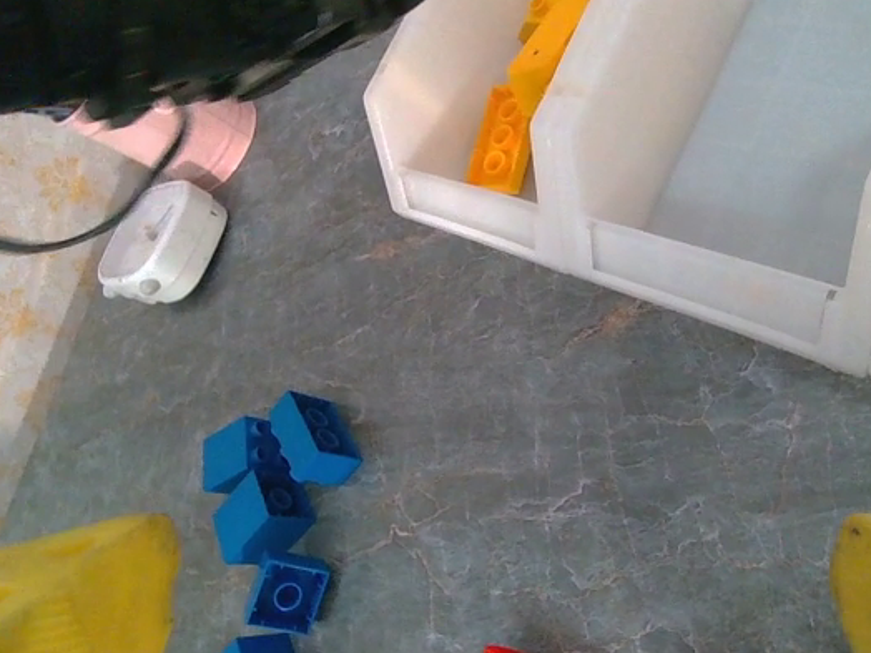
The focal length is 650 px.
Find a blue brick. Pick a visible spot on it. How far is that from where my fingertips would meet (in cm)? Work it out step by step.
Where the fingertips would meet: pixel (506, 546), depth: about 9.3 cm
Blue brick: pixel (321, 452), depth: about 32.5 cm
Forward = object depth - fingertip depth = 32.5 - 9.3 = 23.2 cm
Right of the fingertips: about -9.2 cm
Down from the fingertips: about 4.0 cm
Straight-line distance = sqrt(forward^2 + right^2 + down^2) = sqrt(23.2^2 + (-9.2)^2 + 4.0^2) = 25.3 cm
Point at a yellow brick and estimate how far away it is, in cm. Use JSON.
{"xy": [532, 70], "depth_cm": 32.0}
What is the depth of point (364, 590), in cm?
31.9
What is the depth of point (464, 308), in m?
0.343
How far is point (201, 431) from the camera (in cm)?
43.8
